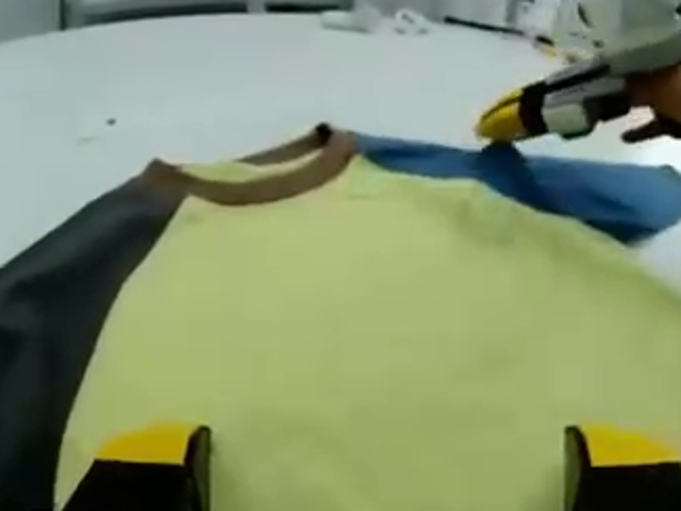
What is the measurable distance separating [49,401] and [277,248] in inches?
4.75

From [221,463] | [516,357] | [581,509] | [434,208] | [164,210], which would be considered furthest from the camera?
[434,208]

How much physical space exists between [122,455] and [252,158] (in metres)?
0.213

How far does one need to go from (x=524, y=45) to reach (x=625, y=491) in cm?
154.4

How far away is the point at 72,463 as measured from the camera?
102 mm

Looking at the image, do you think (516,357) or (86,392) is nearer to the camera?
(86,392)

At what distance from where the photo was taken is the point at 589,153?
1.330 ft

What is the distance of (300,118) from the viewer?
358 millimetres

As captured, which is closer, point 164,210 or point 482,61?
point 164,210

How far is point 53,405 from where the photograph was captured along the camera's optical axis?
0.383 feet

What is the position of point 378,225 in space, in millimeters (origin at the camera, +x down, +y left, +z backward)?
(-16, -19, -230)

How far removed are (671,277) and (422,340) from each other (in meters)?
0.192

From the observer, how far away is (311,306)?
0.580 ft

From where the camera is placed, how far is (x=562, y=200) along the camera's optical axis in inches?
11.39

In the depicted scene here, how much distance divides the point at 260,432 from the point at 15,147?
288mm

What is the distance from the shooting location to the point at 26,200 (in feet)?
0.693

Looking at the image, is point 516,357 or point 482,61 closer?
point 516,357

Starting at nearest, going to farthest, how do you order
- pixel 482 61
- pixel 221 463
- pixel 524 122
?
pixel 221 463 → pixel 524 122 → pixel 482 61

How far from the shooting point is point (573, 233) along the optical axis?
0.251 metres

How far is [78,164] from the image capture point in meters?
0.251

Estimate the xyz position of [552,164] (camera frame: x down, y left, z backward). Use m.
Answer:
(-0.079, -0.184, -0.354)

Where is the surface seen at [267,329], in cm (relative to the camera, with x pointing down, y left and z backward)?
(2.8, 2.8, -16.3)

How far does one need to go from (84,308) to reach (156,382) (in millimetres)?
47
